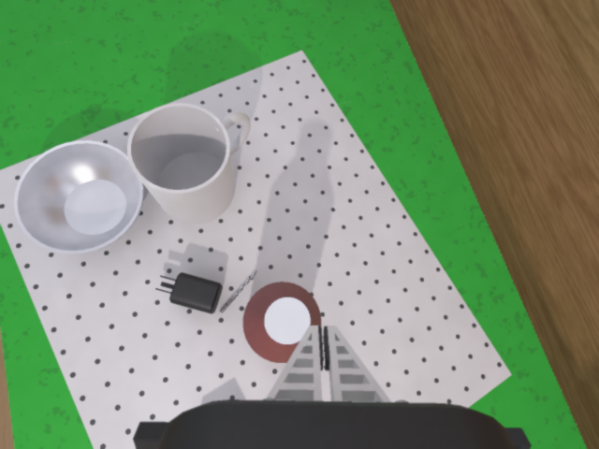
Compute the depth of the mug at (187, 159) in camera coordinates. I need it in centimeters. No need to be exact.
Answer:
Close to 41 cm.
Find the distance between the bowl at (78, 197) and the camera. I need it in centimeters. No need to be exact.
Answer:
Roughly 39 cm.
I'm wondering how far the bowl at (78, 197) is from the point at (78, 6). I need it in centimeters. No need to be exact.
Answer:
The distance is about 26 cm.
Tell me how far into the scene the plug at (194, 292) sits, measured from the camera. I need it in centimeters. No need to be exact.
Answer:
It's about 35 cm away.
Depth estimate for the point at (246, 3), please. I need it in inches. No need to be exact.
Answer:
About 19 in from the camera.
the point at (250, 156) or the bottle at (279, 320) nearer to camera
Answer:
The bottle at (279, 320) sits closer.
